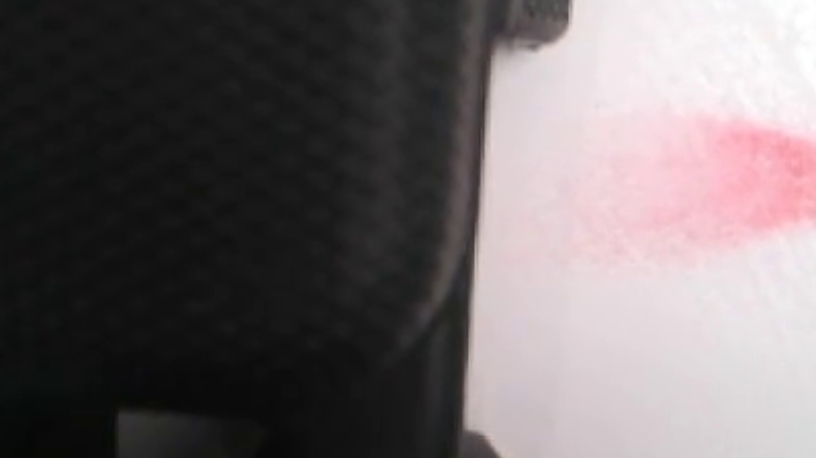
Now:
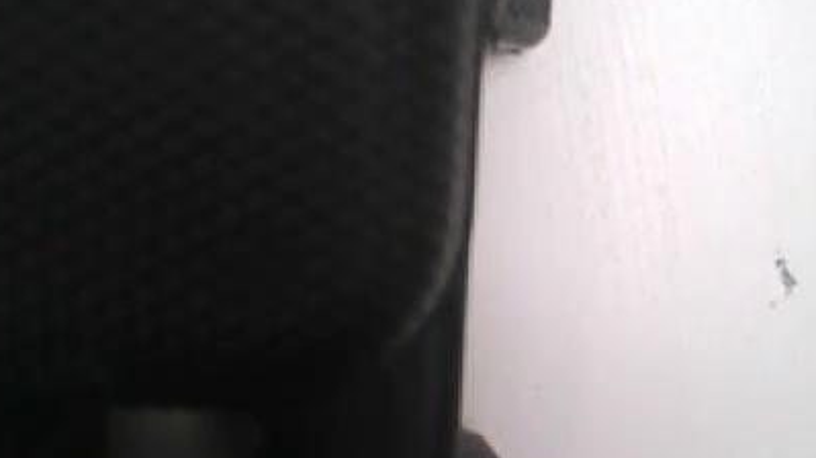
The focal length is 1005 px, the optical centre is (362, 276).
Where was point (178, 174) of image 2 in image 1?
moved
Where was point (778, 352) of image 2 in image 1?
out of view
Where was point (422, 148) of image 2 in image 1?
moved
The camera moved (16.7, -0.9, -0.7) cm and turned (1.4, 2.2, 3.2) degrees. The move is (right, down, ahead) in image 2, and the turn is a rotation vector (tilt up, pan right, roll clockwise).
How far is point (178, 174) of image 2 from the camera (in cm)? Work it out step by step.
In image 1: it moved, so can't triangulate
Estimated depth: about 6.9 cm
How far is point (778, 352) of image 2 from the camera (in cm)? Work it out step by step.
In image 1: out of view, so can't triangulate
Estimated depth: about 12.4 cm
